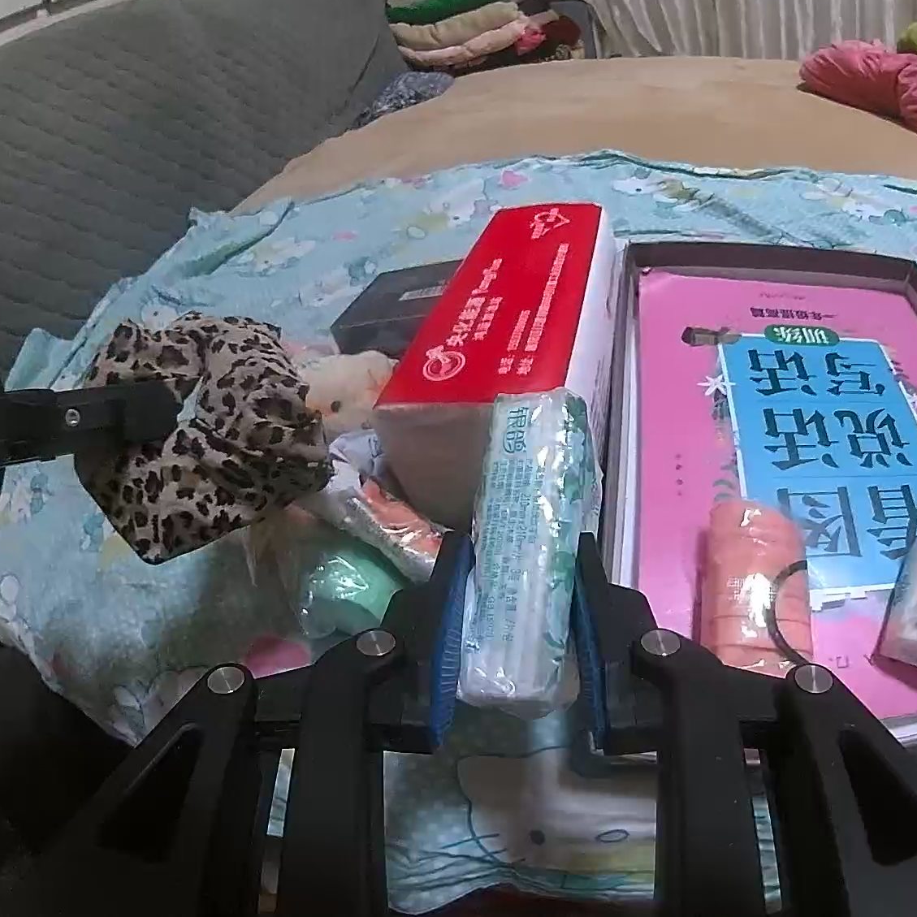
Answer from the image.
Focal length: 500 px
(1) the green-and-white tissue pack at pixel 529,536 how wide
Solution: 22 mm
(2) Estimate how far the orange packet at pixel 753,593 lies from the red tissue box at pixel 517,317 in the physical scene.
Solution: 137 mm
